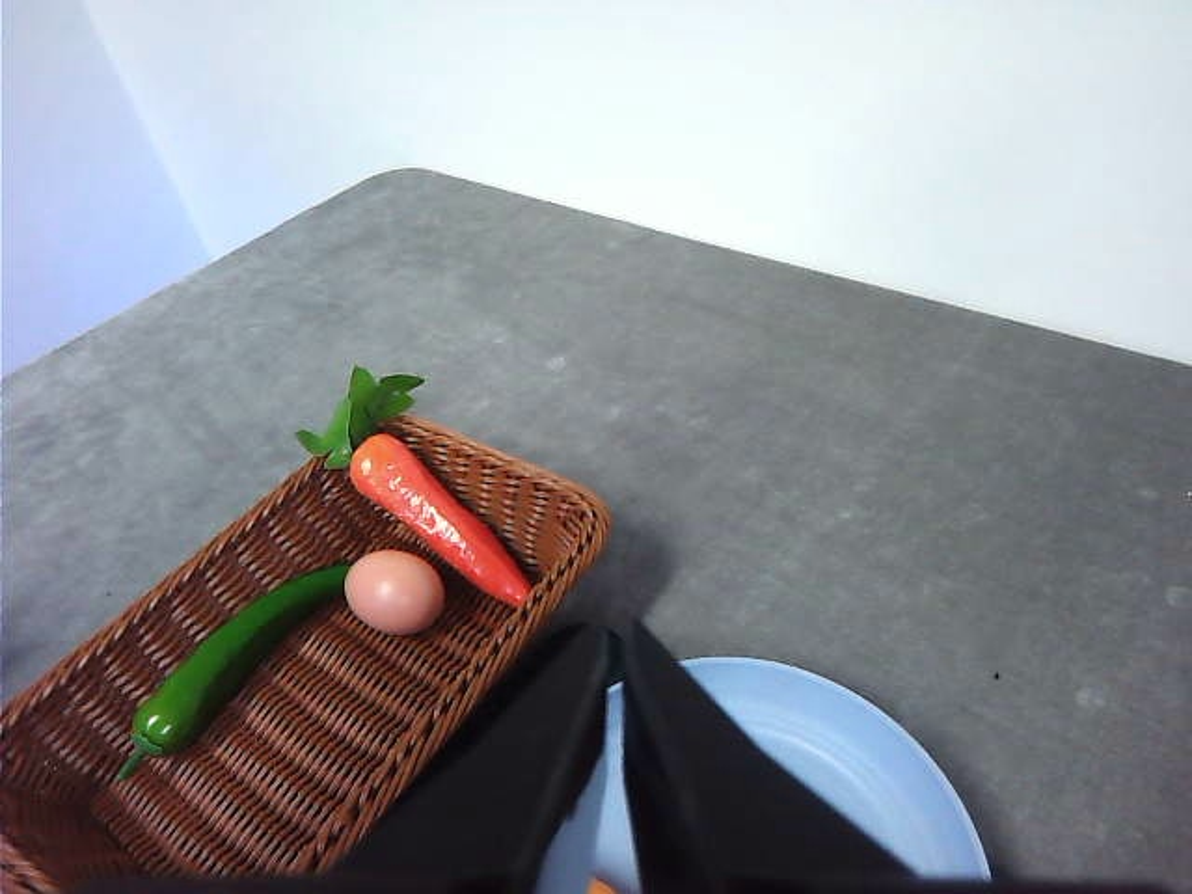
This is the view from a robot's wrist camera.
<question>After a 90-degree counterclockwise rotation of the image, is the green pepper located at 172,717 positioned below or above the egg located at 392,587?</question>
<answer>below</answer>
<question>If the camera pans right, does the basket located at 332,727 leave the frame later or earlier than whatever is at the centre right now?</question>
<answer>earlier</answer>
<question>If you had to point to where the egg located at 392,587 is, would you point left or right of centre?</question>
<answer>left</answer>
